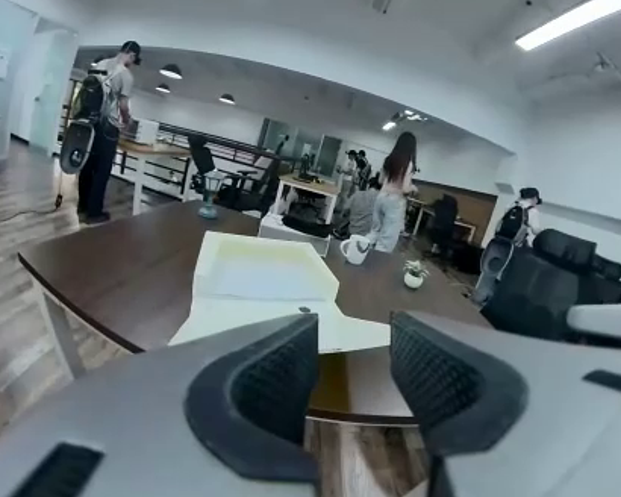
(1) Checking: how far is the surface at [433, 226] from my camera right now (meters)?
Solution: Approximately 3.409 m.
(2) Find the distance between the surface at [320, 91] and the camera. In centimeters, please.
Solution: Approximately 409.5 cm.
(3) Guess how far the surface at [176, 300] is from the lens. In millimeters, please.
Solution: Approximately 445 mm.
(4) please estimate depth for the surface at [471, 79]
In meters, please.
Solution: Approximately 2.093 m.
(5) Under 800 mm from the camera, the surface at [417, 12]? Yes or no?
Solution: No.
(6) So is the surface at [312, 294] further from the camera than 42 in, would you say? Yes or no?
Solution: No.
